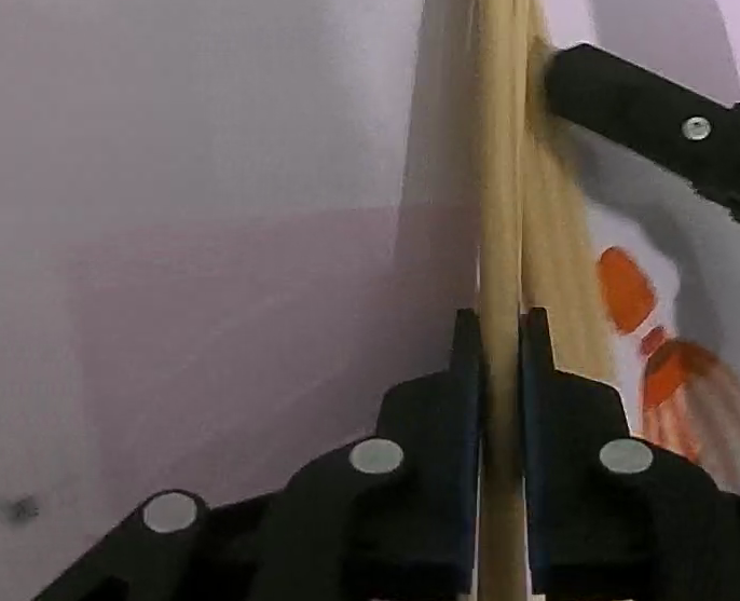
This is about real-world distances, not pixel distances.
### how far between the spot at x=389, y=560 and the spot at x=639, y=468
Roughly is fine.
3 cm.

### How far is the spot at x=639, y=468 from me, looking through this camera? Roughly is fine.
8 cm.

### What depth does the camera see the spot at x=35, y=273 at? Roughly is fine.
10 cm.

